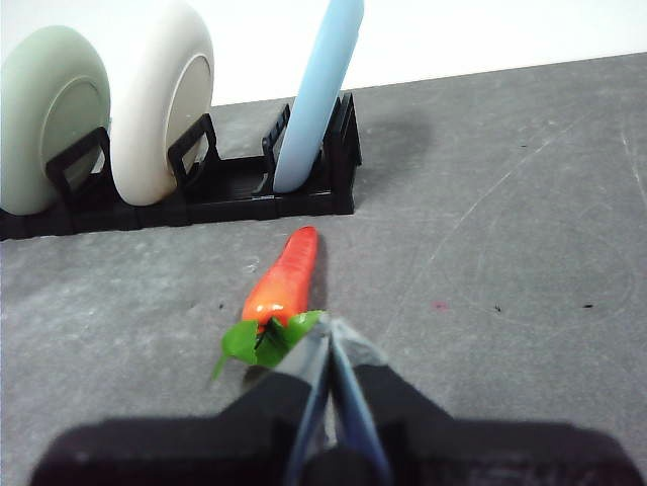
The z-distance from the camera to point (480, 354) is 27 centimeters.
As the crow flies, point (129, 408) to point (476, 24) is 67 centimeters.
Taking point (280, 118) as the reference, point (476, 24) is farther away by 23 centimeters.
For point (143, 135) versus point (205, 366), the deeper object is point (143, 135).
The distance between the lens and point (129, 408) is 28 centimeters.
